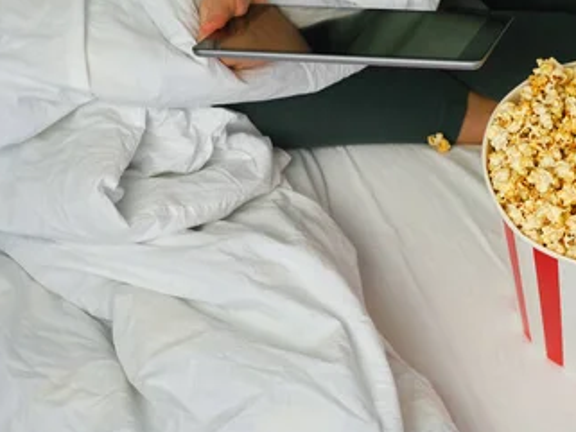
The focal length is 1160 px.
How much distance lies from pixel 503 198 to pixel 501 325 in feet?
0.59

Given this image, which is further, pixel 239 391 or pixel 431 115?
pixel 431 115

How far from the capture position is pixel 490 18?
2.88ft

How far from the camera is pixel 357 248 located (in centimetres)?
103

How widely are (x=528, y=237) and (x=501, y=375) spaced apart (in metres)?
0.17

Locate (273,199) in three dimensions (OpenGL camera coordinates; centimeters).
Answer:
(-1, 1, -100)

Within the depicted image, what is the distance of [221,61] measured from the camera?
936 mm

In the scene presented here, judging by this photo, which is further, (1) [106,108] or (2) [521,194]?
(1) [106,108]

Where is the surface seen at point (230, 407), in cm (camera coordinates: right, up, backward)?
(-4, -14, -84)

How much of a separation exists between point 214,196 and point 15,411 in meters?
0.23

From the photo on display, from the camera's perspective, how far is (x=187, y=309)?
90cm

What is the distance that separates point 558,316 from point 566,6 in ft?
1.11

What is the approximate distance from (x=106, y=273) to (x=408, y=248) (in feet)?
0.86

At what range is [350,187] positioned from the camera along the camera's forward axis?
3.51ft

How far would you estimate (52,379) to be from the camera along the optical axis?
88cm

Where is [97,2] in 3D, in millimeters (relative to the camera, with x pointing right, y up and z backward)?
(-154, 173, -952)

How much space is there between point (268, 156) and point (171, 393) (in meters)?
0.25

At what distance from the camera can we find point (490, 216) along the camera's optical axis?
103 cm

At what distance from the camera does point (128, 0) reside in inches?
37.6

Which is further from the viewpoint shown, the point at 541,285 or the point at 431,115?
the point at 431,115

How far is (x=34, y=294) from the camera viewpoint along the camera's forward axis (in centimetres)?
95
